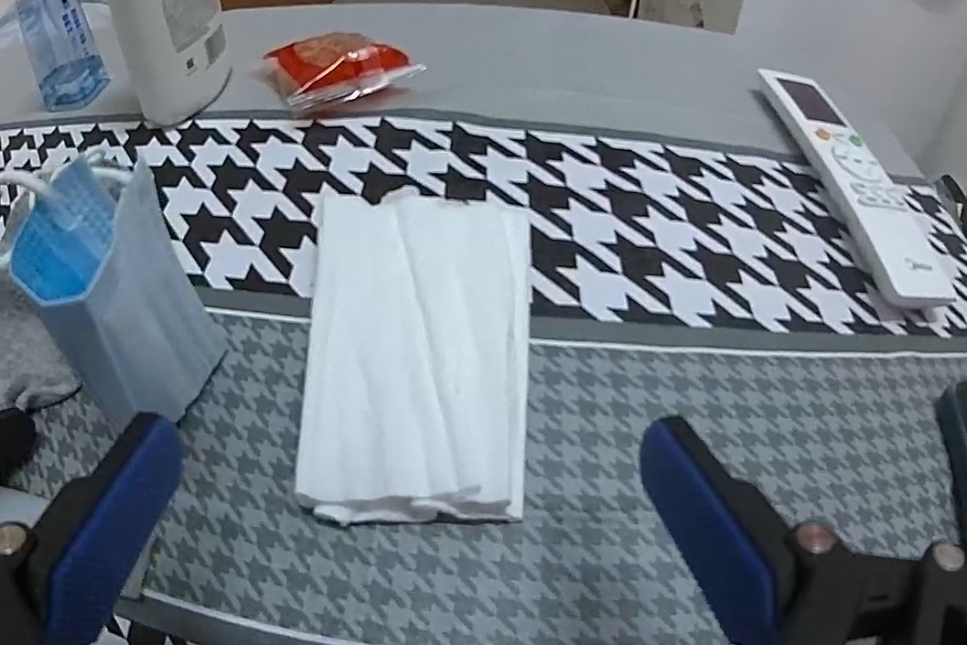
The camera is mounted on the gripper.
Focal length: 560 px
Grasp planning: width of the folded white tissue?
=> 2.7 inches.
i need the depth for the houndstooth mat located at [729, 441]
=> 6.0 inches.
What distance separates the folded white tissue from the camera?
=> 6.5 inches.
